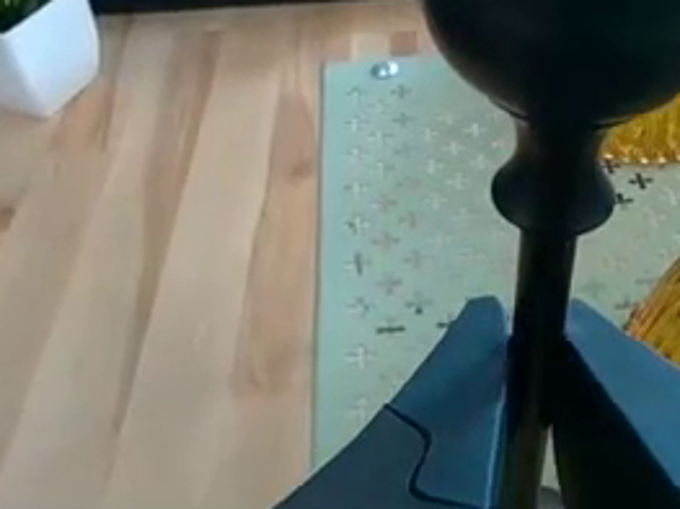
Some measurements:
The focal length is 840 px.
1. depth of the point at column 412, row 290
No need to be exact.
Approximately 9 inches.
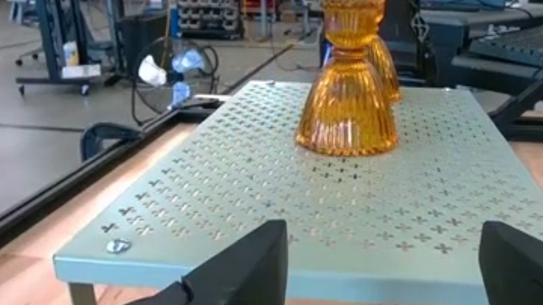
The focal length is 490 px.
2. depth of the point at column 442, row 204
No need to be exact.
Approximately 9 inches.
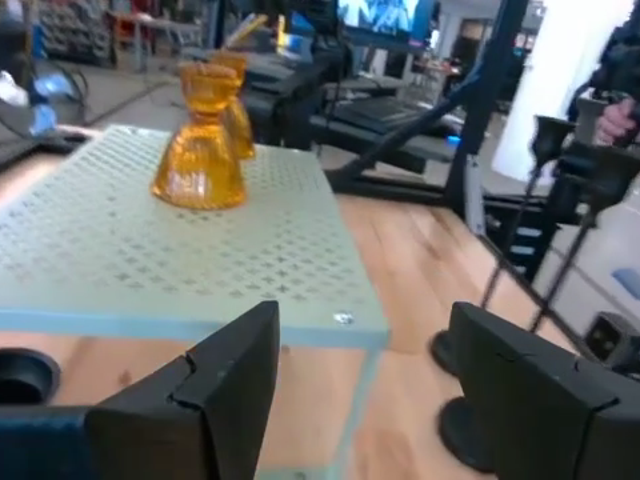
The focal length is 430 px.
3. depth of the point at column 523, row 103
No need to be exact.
Approximately 108 inches.
